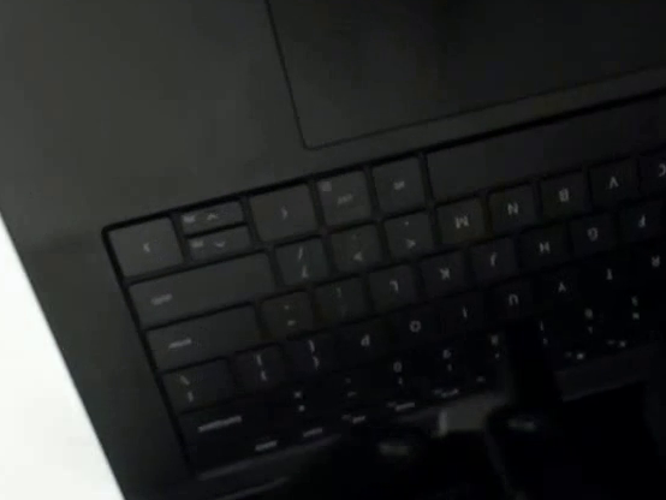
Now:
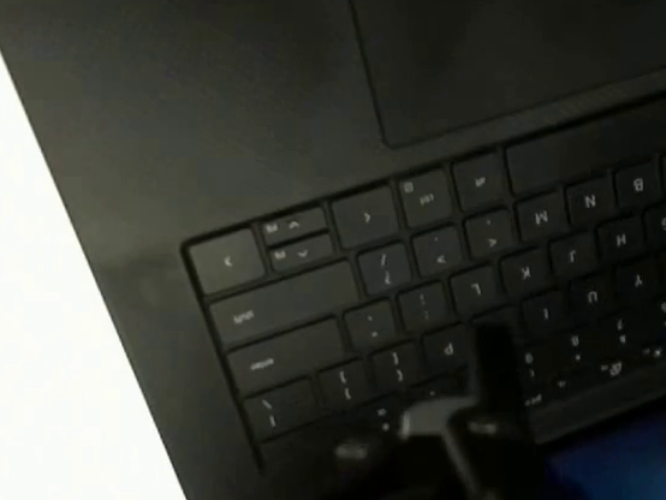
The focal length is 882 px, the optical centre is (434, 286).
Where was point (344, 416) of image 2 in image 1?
[260, 396]
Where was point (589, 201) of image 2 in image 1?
[511, 208]
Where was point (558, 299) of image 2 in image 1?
[477, 300]
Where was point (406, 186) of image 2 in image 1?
[325, 186]
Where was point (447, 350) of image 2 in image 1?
[364, 341]
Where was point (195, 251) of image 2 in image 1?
[115, 236]
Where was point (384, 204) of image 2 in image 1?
[301, 202]
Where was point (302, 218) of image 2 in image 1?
[220, 210]
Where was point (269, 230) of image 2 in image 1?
[188, 220]
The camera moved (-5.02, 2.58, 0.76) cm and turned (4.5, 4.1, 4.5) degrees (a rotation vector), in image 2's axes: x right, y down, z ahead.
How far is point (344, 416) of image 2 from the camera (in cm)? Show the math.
Same point in image 1: (260, 396)
Lens distortion: small
Corrected for the turn = (260, 396) rotated by (-4.5, -4.1, -4.5) degrees = (203, 486)
Shift in x = 203 - 344 = -141 px
Pixels from centre = 203 - 434 = -231 px
Depth = (focal length × move right - pixels from centre × move ahead) / shift = (882 × (-5.02) - (-231) × 0.76) / (-141) = (-4427.64 - (-175.56)) / (-141) = -4252.08 / (-141) = 30.2 cm
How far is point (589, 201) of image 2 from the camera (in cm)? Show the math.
Same point in image 1: (511, 208)
Lens distortion: small
Corrected for the turn = (511, 208) rotated by (-4.5, -4.1, -4.5) degrees = (444, 274)
Shift in x = 444 - 589 = -145 px
Pixels from centre = 444 - 434 = 10 px
Depth = (focal length × move right - pixels from centre × move ahead) / shift = (882 × (-5.02) - 10 × 0.76) / (-145) = (-4427.64 - 7.6) / (-145) = -4435.24 / (-145) = 30.6 cm
